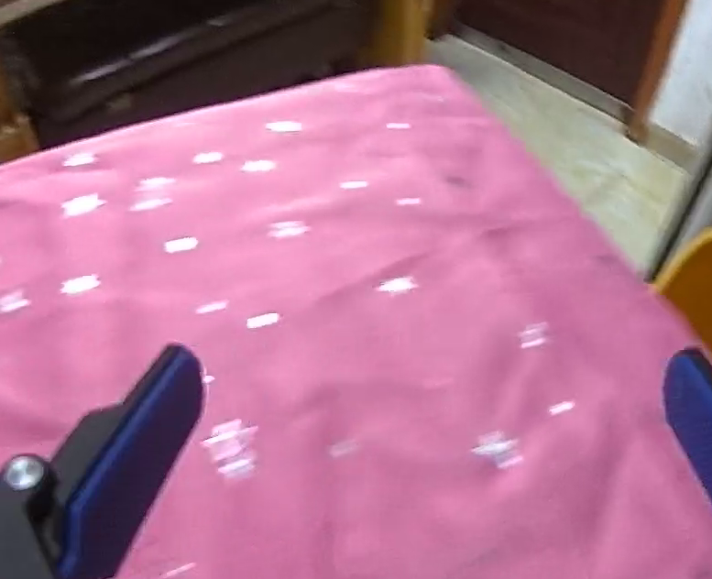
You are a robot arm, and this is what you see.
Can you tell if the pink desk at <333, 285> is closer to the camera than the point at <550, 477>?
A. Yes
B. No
B.

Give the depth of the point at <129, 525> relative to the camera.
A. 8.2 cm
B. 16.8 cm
A.

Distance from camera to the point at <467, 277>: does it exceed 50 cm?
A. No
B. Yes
A.

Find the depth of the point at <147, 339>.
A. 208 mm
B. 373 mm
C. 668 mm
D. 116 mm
A.

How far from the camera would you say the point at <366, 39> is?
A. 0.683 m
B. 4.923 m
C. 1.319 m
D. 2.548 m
C.

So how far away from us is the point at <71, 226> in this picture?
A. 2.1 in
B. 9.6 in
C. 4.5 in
B.

